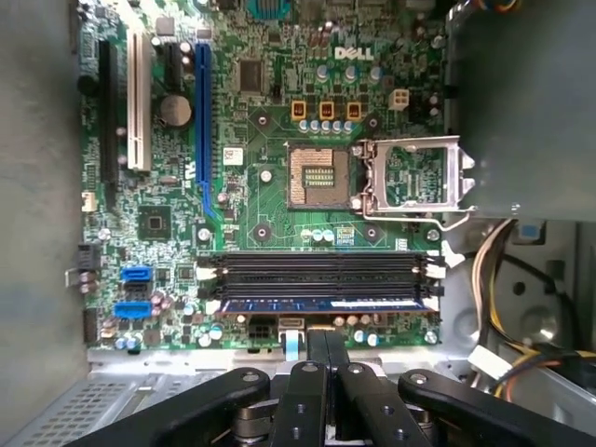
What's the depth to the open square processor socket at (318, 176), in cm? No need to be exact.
25
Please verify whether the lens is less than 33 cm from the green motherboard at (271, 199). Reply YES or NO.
YES.
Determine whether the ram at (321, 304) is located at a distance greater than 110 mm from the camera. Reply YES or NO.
YES.
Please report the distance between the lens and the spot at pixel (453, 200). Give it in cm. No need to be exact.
23
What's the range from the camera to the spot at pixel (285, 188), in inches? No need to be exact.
10
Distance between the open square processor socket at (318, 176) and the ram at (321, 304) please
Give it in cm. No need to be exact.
8
